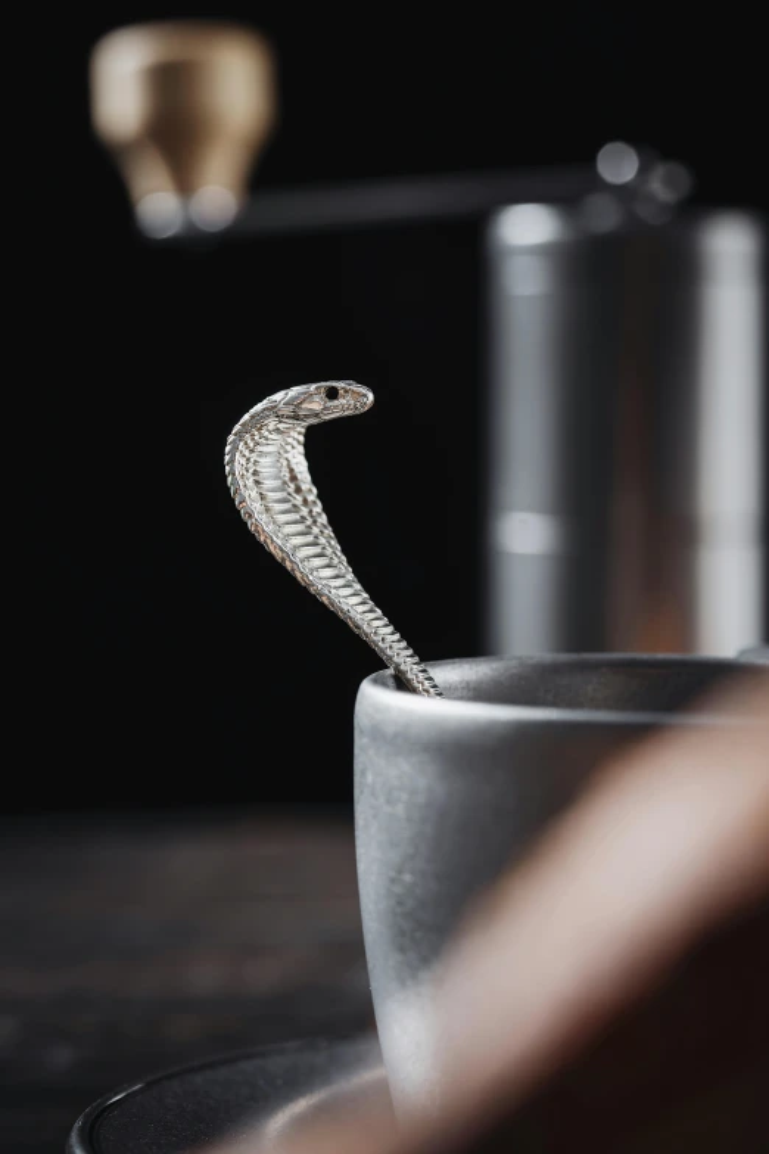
Out of pixel x=308, y=991 and the silver snake figurine, which is closer in?
Answer: That would be the silver snake figurine.
What distance separates the gray ceramic cup from the camera?
Answer: Approximately 41.8 cm.
Tell me the distance from the camera to the cup rim.
Answer: It's 41.2 cm away.
how far away is the cup rim @ x=570, y=715 from the gray ceramic cup @ x=479, y=798
Answer: Around 2.1 cm, point to point.
I want to know how far pixel x=612, y=914 is from the camera.
Answer: I'd say 41.2 cm.
Estimate the true distance between the silver snake figurine @ x=304, y=516 and pixel x=308, y=991.
Answer: Just about 22.3 cm.
How much distance separates the camera from pixel x=696, y=979?
Answer: The depth is 40.6 cm.
Estimate the distance from the camera to pixel x=416, y=907.
Answer: Maybe 42.9 cm.
